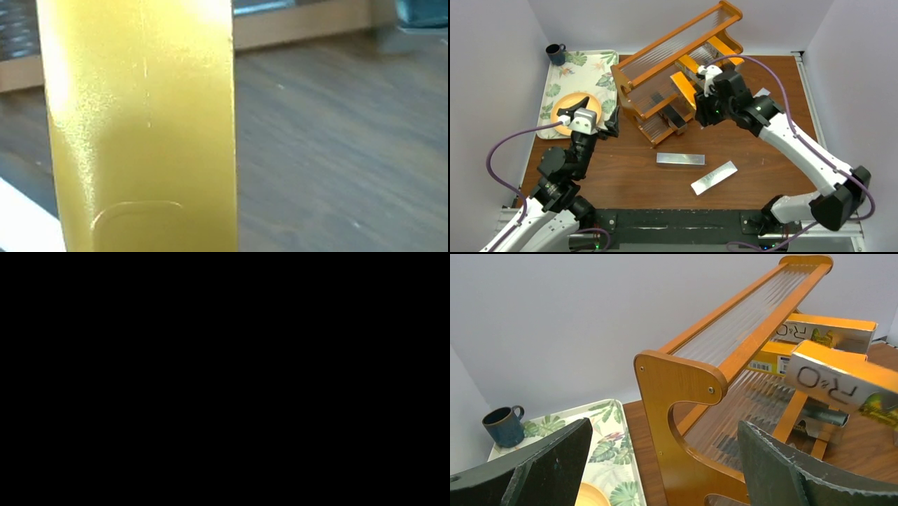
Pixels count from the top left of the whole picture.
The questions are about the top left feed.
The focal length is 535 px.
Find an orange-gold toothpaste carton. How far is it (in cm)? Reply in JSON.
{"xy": [141, 133], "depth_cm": 11.2}
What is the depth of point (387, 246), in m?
0.355
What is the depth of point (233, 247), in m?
0.117
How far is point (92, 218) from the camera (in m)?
0.116
